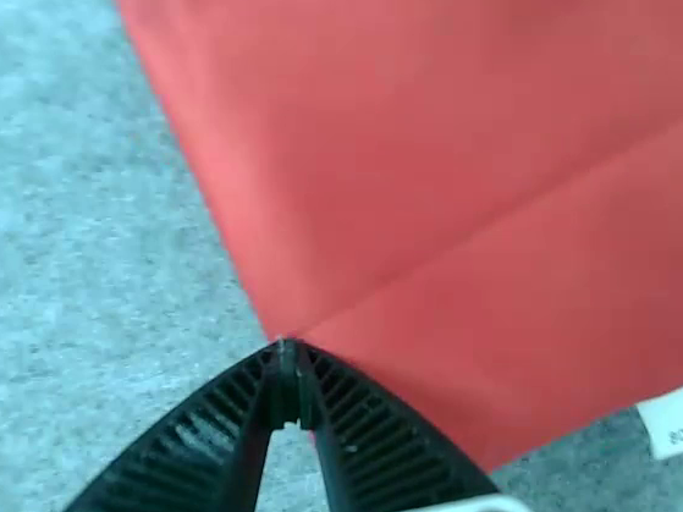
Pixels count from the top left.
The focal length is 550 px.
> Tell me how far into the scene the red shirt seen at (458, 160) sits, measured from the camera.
138 mm
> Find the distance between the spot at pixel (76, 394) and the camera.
151 mm
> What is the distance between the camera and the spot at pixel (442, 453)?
91 mm
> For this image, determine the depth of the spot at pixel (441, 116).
137 mm
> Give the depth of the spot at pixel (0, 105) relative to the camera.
140 mm
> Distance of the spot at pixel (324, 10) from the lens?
134 mm
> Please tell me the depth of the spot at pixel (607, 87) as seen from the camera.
136 mm
